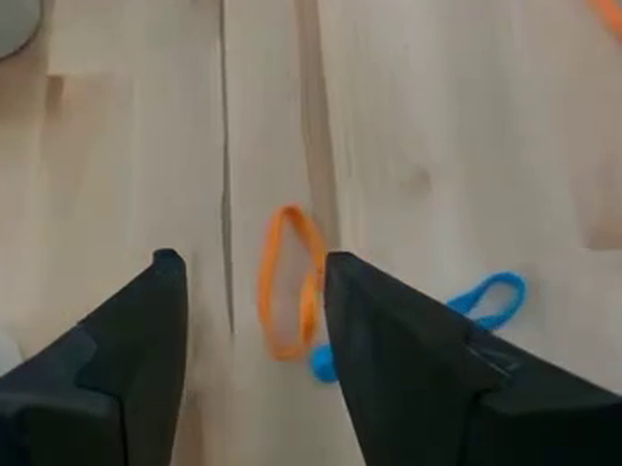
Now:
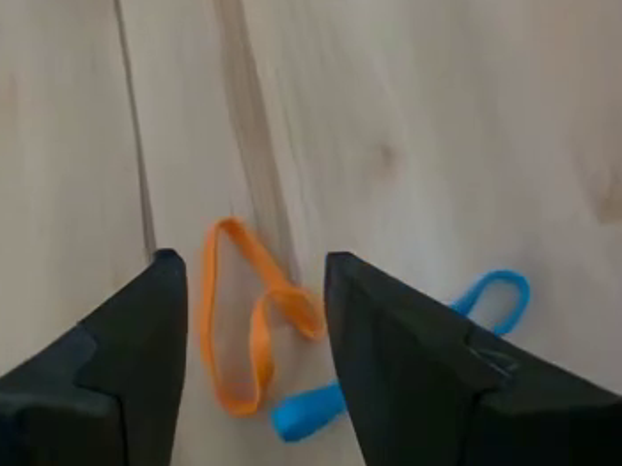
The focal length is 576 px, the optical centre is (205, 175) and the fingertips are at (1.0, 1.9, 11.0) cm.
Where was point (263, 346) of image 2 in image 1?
[309, 308]
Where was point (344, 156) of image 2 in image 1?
[389, 172]
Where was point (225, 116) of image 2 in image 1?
[298, 128]
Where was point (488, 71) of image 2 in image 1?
[511, 123]
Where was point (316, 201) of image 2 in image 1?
[363, 203]
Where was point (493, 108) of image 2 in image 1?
[512, 152]
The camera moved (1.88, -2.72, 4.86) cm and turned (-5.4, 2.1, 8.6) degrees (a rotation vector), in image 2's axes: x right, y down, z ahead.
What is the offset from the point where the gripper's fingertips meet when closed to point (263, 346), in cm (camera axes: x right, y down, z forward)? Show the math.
Same point in image 1: (309, 308)
Lens distortion: small
With the camera's turn undone = (309, 308) rotated by (5.4, -2.1, -8.6) degrees = (300, 236)
Parallax in y = 236 - 346 = -110 px
Pixels from centre = 236 - 175 = 61 px
Depth = (focal length · move down - pixels from centre · move ahead) / parallax = (576 · (-2.72) - 61 · 4.86) / (-110) = (-1566.72 - 296.46) / (-110) = -1863.18 / (-110) = 16.9 cm
Right of the camera = (x - centre x) · depth / focal length = (263 - 205) · 16.9 / 576 = 1.7 cm
Down from the camera = (y - centre y) · depth / focal length = (346 - 175) · 16.9 / 576 = 5.0 cm
Offset = (right, down, depth) - fingertips = (1.7, 5.0, 16.9) - (1.0, 1.9, 11.0) = (0.7, 3.1, 5.9) cm
If I closed now, would that point be between the fingertips? no
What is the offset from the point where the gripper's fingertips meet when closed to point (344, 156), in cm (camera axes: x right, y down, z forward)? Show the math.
Same point in image 1: (389, 172)
Lens distortion: small
With the camera's turn undone = (389, 172) rotated by (5.4, -2.1, -8.6) degrees = (361, 92)
Parallax in y = 92 - 156 = -64 px
Pixels from centre = 92 - 175 = -83 px
Depth = (focal length · move down - pixels from centre · move ahead) / parallax = (576 · (-2.72) - (-83) · 4.86) / (-64) = (-1566.72 - (-403.38)) / (-64) = -1163.34 / (-64) = 18.2 cm
Right of the camera = (x - centre x) · depth / focal length = (344 - 205) · 18.2 / 576 = 4.4 cm
Down from the camera = (y - centre y) · depth / focal length = (156 - 175) · 18.2 / 576 = -0.6 cm
Offset = (right, down, depth) - fingertips = (4.4, -0.6, 18.2) - (1.0, 1.9, 11.0) = (3.4, -2.5, 7.2) cm
If I closed now, would that point be between the fingertips? no
